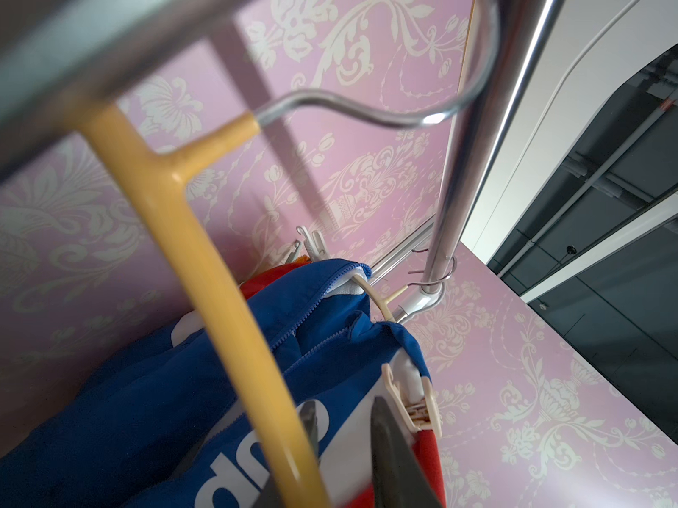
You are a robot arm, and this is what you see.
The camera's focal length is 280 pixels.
pixel (x=515, y=105)-to-pixel (x=186, y=385) depth gap: 0.156 m.
pixel (x=195, y=125) range from camera: 0.247 m.
estimated depth of pixel (x=454, y=484): 0.611 m.
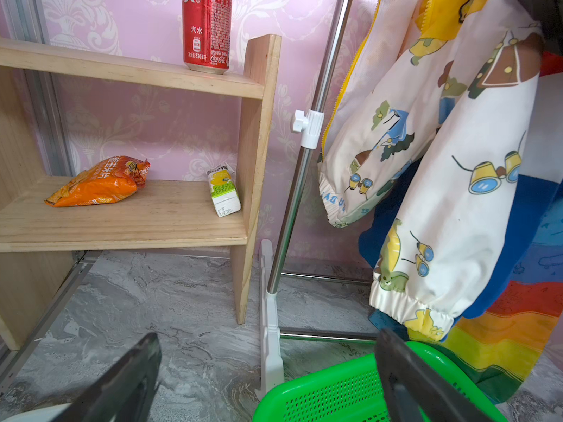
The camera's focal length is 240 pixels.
pixel (x=487, y=63)-to-pixel (x=547, y=397) depth gap: 0.325 m.
pixel (x=442, y=88) range from camera: 0.262 m.
estimated depth of pixel (x=38, y=109): 0.408 m.
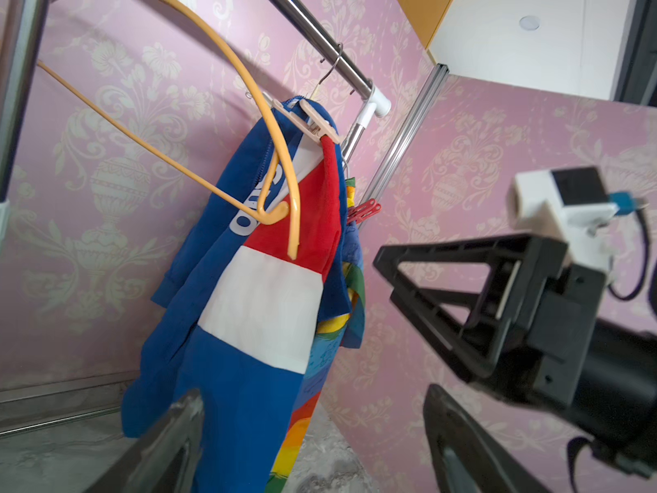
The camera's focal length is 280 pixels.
pixel (x=35, y=266) range from camera: 0.414 m.
estimated depth of pixel (x=618, y=331): 0.144 m.
